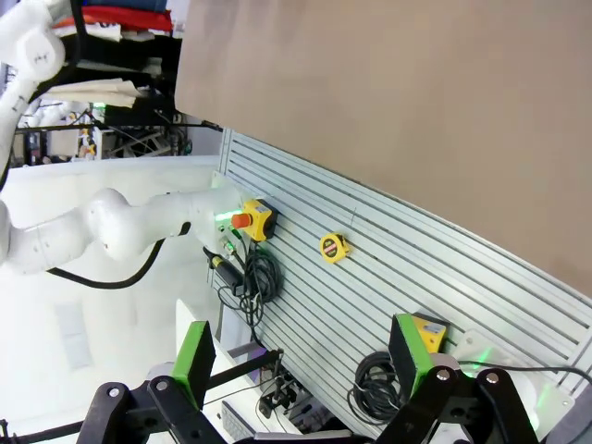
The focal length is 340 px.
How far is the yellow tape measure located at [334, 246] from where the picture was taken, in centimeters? 68.3 cm
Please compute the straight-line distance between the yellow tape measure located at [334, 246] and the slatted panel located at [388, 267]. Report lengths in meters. 0.123 m
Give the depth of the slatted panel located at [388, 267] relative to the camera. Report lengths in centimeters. 61.3 cm
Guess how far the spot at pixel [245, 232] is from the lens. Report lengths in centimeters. 87.4 cm
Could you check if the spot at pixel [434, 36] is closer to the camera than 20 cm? Nope
